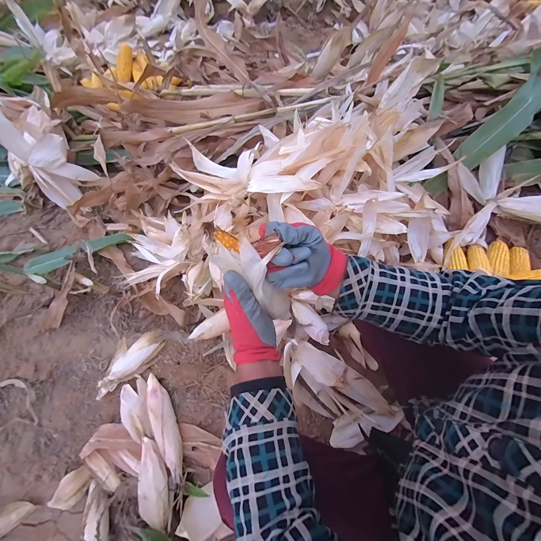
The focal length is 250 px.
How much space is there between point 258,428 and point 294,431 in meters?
0.055

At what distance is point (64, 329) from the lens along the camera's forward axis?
0.891 metres

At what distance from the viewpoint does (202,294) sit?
75.6 cm

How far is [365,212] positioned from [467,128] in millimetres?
630

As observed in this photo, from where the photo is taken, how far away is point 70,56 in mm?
1571

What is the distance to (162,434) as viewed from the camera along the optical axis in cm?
66.2

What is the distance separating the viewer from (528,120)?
2.500 ft

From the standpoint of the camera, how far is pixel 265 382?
0.315 metres

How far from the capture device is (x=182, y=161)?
866 millimetres

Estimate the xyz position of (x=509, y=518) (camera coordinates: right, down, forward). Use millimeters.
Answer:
(163, 170, 170)

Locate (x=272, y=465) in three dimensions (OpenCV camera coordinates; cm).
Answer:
(0.2, 21.2, 27.0)

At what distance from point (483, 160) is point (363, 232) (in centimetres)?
52.0

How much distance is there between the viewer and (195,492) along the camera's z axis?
639 mm

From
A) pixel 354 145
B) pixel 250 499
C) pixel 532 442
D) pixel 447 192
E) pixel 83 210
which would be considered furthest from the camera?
pixel 83 210

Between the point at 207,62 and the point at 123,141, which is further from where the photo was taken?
the point at 207,62

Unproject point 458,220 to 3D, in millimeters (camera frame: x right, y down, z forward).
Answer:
(645, -171, 854)

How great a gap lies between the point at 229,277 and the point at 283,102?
37.12 inches

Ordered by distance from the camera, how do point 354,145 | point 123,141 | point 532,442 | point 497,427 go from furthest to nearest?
point 123,141 → point 354,145 → point 497,427 → point 532,442

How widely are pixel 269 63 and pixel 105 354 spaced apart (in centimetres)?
149.6

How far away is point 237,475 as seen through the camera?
27.1 cm

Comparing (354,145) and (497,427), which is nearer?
(497,427)

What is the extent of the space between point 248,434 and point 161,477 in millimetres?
538
